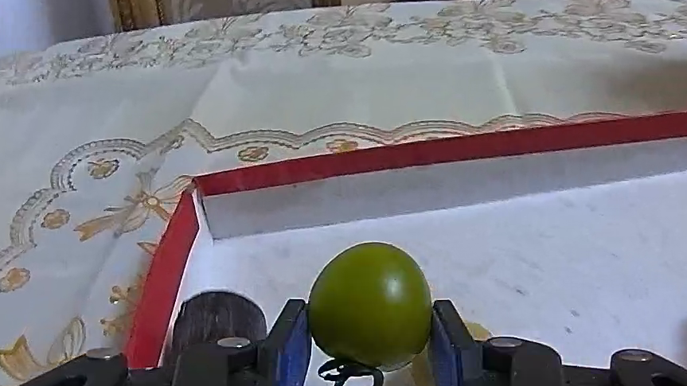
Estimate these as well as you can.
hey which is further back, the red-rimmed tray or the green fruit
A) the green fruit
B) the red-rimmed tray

B

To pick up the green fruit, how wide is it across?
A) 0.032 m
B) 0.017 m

A

